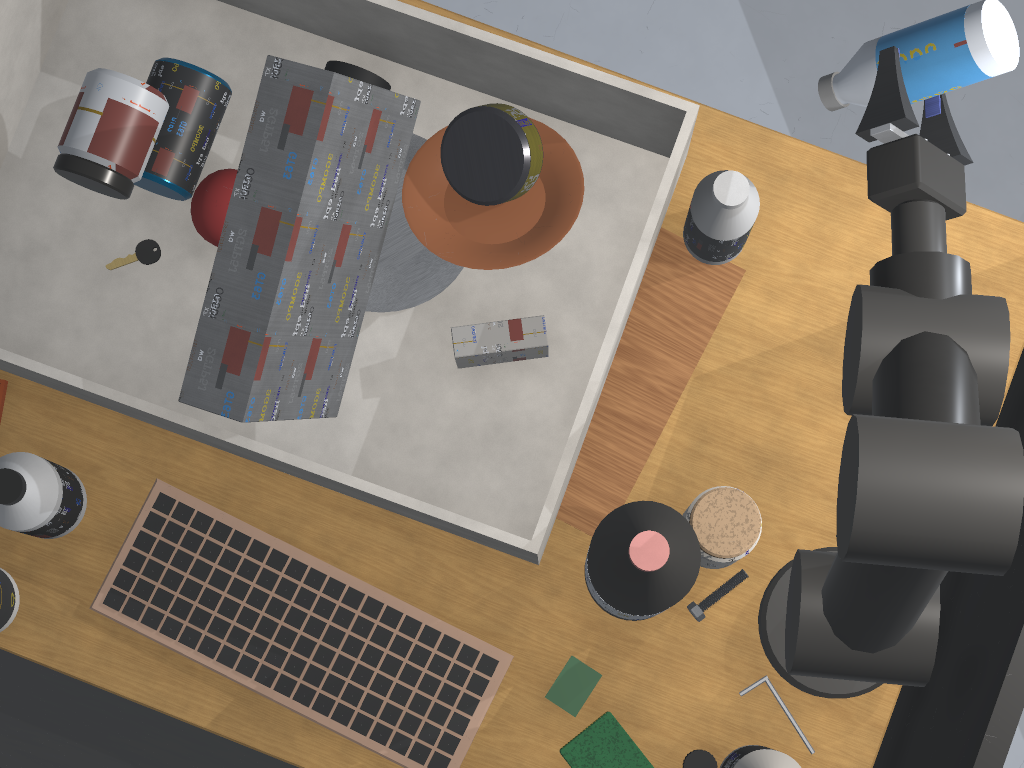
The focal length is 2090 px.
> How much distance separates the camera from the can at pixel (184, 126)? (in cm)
184 centimetres
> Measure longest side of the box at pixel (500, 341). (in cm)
8 centimetres
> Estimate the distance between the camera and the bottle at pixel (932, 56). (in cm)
163 centimetres
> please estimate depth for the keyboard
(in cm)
185 centimetres
